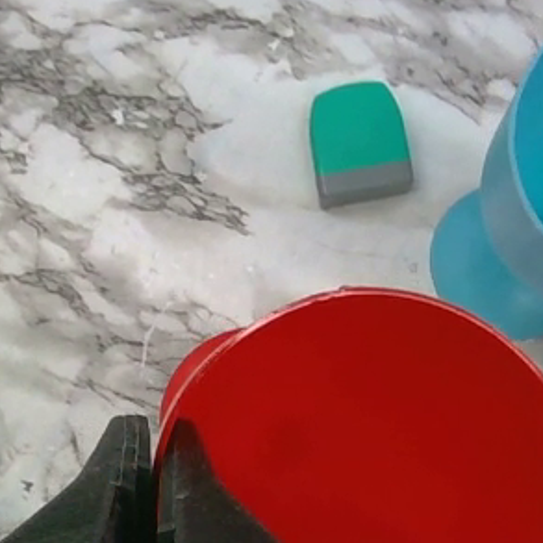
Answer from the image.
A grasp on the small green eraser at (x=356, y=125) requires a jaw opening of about 1.7 in.
